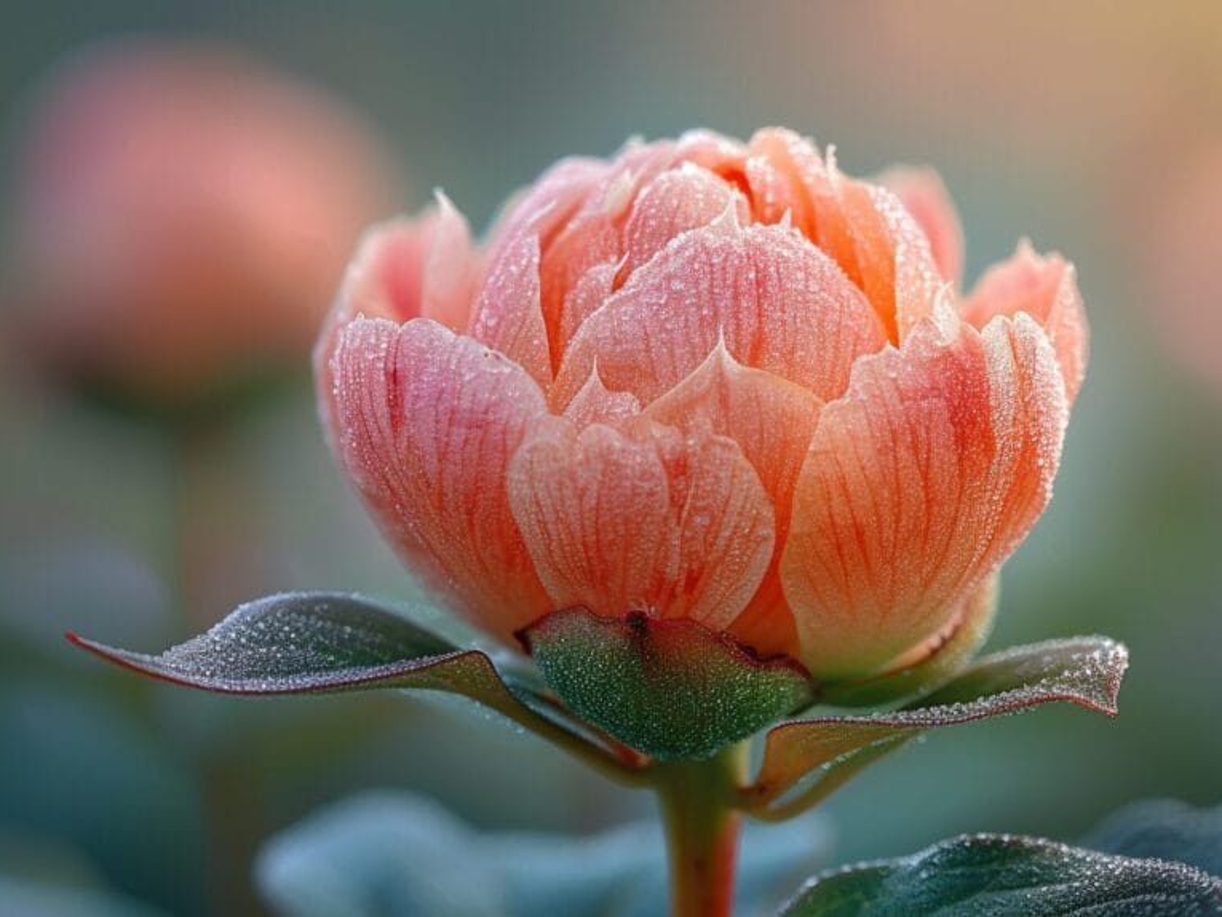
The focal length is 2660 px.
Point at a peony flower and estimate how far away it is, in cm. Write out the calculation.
Location: (708, 398)
Opposite edges: (321, 377), (1061, 424)
Span in pixels = √((1061 - 321)² + (424 - 377)²) = 741 px
Actual span ≈ 7.2 cm
Depth = focal length · actual span / span in pixels = 2660 · 7.2 / 741 = 25.8 cm
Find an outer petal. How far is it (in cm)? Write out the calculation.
Location: (920, 489)
Opposite edges: (805, 662), (1029, 320)
Span in pixels = √((1029 - 805)² + (662 - 320)²) = 409 px
Actual span ≈ 4.0 cm
Depth = focal length · actual span / span in pixels = 2660 · 4.0 / 409 = 26.0 cm
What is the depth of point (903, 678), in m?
0.278
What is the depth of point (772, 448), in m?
0.256
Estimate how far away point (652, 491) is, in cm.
25.2
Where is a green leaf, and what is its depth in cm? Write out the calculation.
Location: (353, 660)
Opposite edges: (69, 636), (628, 754)
Span in pixels = √((628 - 69)² + (754 - 636)²) = 571 px
Actual span ≈ 5.7 cm
Depth = focal length · actual span / span in pixels = 2660 · 5.7 / 571 = 26.6 cm
